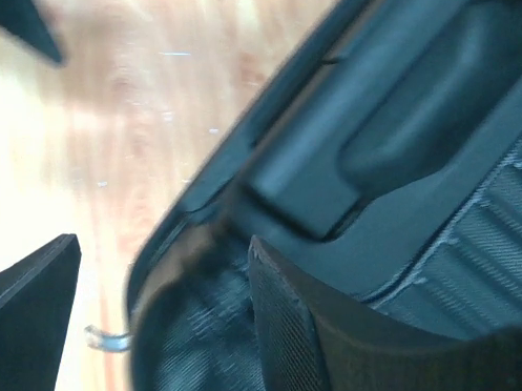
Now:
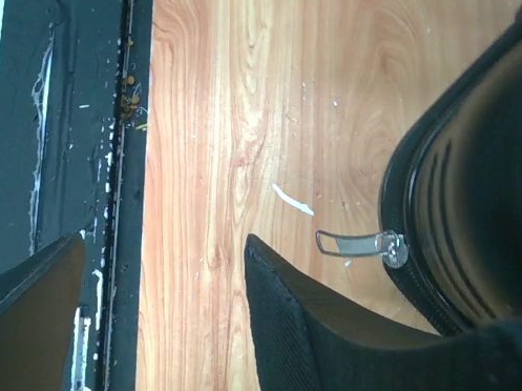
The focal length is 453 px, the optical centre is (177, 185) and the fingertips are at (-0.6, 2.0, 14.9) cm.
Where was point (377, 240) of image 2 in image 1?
[125, 341]
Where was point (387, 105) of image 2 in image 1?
[141, 183]
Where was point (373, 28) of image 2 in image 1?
[124, 120]
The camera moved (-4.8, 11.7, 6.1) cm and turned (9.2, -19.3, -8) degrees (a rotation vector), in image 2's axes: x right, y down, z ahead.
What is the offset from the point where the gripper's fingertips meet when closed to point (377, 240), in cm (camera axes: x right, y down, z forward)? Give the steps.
Same point in image 1: (125, 341)
Lens distortion: small
With the camera's turn undone = (125, 341) rotated by (-9.2, 19.3, 8) degrees = (252, 432)
Disparity in y = 432 − 240 = 192 px
Pixels from centre = 432 − 185 = 247 px
Depth = (focal length × move down − pixels from centre × move ahead) / disparity = (453 × 11.7 − 247 × 6.1) / 192 = (5300.1 − 1506.7) / 192 = 3793.4 / 192 = 19.8 cm
Right of the camera = (x − centre x) × depth / focal length = (377 − 177) × 19.8 / 453 = 8.7 cm
Down from the camera = (y − centre y) × depth / focal length = (240 − 185) × 19.8 / 453 = 2.4 cm
Offset = (right, down, depth) − fingertips = (8.7, 2.4, 19.8) − (-0.6, 2.0, 14.9) = (9.3, 0.4, 4.9) cm
If I closed now, would that point be between the fingertips? no
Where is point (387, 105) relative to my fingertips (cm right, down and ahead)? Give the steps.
Same point in image 1: (141, 183)
Lens distortion: small
With the camera's turn undone = (141, 183) rotated by (-9.2, 19.3, 8) degrees = (292, 264)
Disparity in y = 264 − 105 = 159 px
Pixels from centre = 264 − 185 = 79 px
Depth = (focal length × move down − pixels from centre × move ahead) / disparity = (453 × 11.7 − 79 × 6.1) / 159 = (5300.1 − 481.9) / 159 = 4818.2 / 159 = 30.3 cm
Right of the camera = (x − centre x) × depth / focal length = (387 − 177) × 30.3 / 453 = 14.0 cm
Down from the camera = (y − centre y) × depth / focal length = (105 − 185) × 30.3 / 453 = -5.4 cm
Offset = (right, down, depth) − fingertips = (14.0, -5.4, 30.3) − (-0.6, 2.0, 14.9) = (14.6, -7.4, 15.4) cm
If I closed now, would that point be between the fingertips? no
